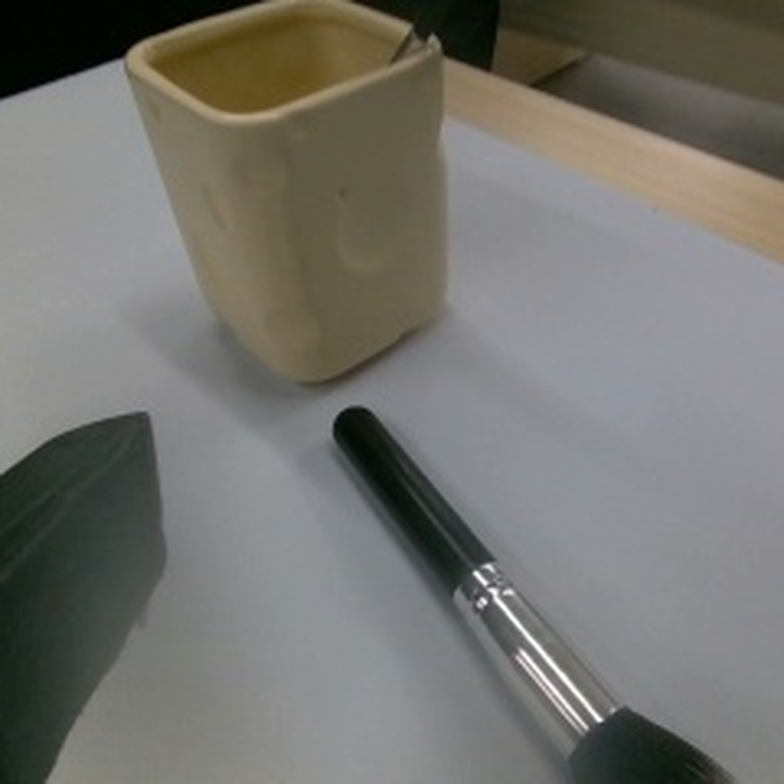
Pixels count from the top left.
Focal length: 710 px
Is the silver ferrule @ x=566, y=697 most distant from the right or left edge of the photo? left
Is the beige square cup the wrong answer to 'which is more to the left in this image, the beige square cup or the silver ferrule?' no
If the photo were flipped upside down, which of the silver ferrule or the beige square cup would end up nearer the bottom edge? the beige square cup
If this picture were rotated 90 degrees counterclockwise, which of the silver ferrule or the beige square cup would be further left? the beige square cup
